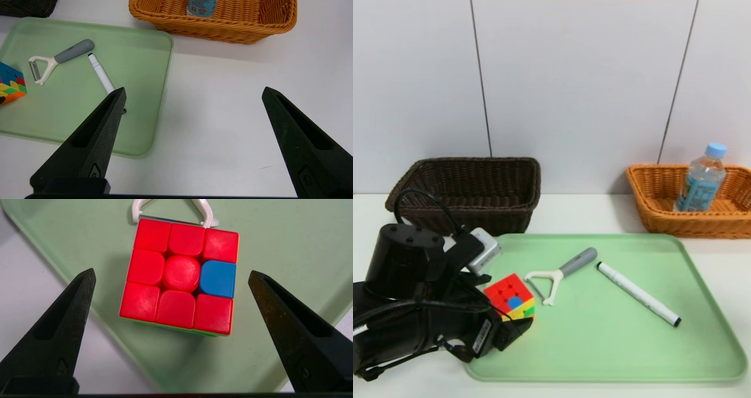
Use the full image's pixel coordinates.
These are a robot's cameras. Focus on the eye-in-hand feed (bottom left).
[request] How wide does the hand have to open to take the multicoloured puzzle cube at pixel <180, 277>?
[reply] Close to 5.4 centimetres.
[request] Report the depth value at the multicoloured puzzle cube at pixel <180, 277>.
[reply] Approximately 10.4 centimetres.
